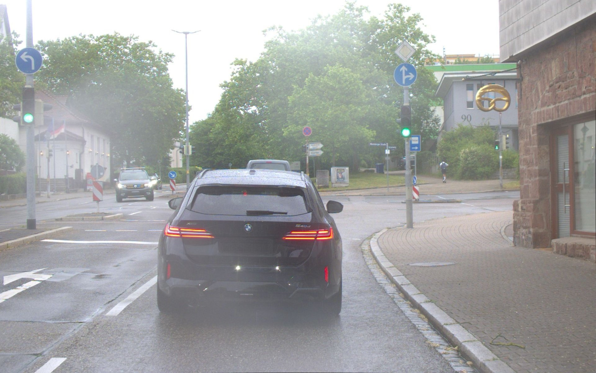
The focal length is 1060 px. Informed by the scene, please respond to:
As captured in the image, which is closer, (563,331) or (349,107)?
(563,331)

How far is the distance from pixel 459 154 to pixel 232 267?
7130cm

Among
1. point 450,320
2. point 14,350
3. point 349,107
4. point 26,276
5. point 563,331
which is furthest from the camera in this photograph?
point 349,107

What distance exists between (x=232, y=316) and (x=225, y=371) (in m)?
1.88

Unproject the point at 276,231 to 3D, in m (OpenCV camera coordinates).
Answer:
(-0.18, 0.45, 9.91)

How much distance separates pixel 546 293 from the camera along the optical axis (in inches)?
475

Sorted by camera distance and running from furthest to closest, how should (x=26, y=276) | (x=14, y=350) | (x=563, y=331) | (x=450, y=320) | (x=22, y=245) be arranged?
(x=22, y=245) → (x=26, y=276) → (x=450, y=320) → (x=563, y=331) → (x=14, y=350)

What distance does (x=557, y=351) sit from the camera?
8482mm

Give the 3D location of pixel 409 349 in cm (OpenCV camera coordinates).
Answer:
(102, 148, 955)

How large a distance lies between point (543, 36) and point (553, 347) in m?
8.97

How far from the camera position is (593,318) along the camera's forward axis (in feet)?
33.1

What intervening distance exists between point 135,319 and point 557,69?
9348mm

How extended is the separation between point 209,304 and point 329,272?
1160mm

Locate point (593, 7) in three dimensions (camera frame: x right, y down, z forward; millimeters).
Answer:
(3999, -2337, 14271)

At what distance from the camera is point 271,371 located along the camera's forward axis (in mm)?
8054

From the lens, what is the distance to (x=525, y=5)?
17.8 metres

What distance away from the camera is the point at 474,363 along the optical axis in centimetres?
869

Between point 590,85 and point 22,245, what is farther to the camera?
point 22,245

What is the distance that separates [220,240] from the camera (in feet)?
32.7

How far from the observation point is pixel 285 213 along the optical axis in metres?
10.0

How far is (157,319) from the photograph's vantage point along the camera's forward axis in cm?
999

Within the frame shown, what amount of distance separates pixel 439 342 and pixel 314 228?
1548mm
